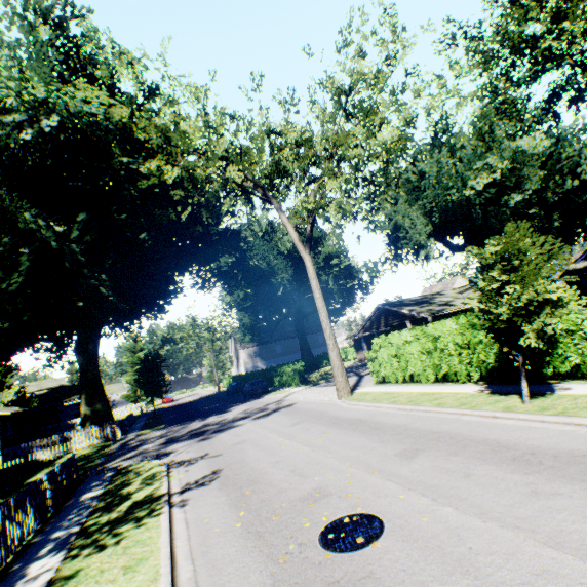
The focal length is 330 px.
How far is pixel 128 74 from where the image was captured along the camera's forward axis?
648 inches

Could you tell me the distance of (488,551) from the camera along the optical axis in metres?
4.11

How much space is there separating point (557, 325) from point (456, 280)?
6775 centimetres

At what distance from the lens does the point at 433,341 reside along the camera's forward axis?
1598 centimetres

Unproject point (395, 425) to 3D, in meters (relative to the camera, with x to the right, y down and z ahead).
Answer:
(3.47, 4.48, 10.88)

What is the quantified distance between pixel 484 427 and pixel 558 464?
9.40 ft

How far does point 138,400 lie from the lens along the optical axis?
212 feet

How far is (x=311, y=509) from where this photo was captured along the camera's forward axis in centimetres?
651

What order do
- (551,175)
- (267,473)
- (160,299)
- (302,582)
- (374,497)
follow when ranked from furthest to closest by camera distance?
(551,175) → (160,299) → (267,473) → (374,497) → (302,582)

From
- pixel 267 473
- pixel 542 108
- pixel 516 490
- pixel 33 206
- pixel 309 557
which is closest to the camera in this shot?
pixel 309 557

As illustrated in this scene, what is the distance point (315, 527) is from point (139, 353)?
67.5 meters

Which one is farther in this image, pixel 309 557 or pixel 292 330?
pixel 292 330

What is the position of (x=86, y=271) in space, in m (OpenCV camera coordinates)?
(-11.30, -1.18, 18.43)

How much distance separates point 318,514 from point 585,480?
4.57 m

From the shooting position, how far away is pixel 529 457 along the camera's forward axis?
6.32 m

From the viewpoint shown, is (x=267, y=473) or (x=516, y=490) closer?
(x=516, y=490)

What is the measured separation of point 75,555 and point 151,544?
189 centimetres

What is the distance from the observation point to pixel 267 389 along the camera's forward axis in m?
33.0

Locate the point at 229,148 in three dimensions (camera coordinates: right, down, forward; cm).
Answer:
(-435, -991, 2297)

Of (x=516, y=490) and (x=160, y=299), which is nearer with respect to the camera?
(x=516, y=490)

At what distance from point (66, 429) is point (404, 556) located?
2093 inches

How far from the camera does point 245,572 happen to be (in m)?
5.06

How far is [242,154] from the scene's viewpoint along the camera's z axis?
2027 centimetres
